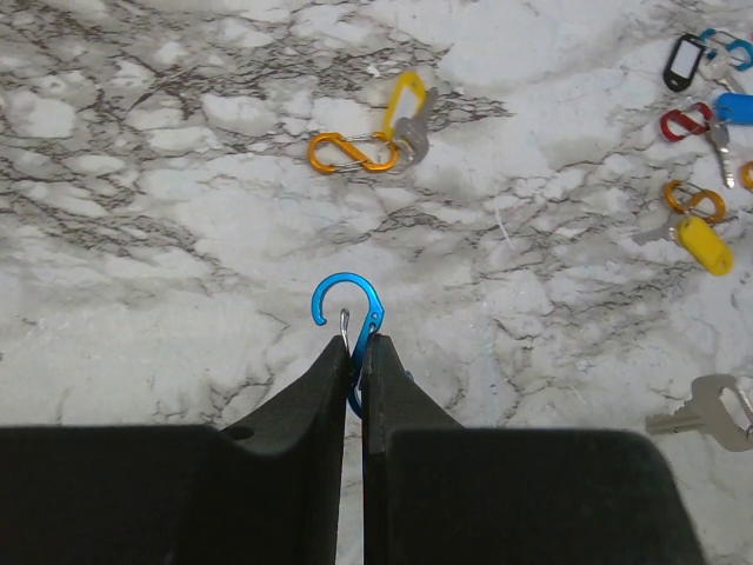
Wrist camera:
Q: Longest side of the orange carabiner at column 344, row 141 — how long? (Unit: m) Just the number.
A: 0.051
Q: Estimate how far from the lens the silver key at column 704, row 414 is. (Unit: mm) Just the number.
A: 292
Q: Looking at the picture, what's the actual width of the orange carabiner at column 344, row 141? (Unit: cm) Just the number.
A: 2.0
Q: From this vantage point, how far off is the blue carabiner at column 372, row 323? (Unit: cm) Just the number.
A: 14.6
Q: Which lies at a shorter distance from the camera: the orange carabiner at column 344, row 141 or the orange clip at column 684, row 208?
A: orange carabiner
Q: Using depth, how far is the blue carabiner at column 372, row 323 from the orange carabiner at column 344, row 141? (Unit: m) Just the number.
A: 0.145
